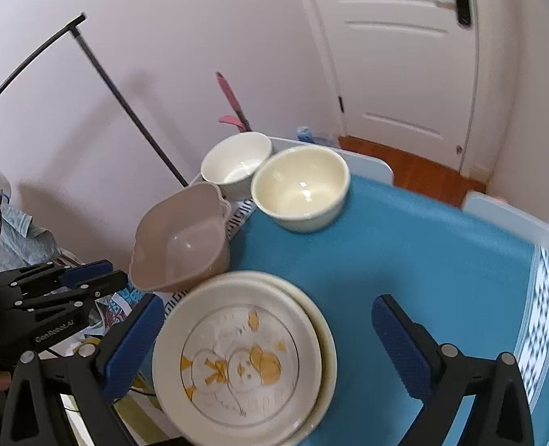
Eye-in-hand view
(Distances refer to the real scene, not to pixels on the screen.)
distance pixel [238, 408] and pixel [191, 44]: They're about 89.0 centimetres apart.
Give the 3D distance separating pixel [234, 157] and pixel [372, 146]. Close to 121.1 centimetres.
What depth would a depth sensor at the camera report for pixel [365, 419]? 16.1 centimetres from the camera.
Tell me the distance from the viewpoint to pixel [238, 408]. I'd say 18.9 centimetres.
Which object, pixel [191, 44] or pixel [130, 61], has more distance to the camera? I'd go with pixel [191, 44].
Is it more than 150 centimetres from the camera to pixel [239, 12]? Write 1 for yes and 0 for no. 0
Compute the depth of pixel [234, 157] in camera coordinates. Roughly 37.1 centimetres from the viewpoint.
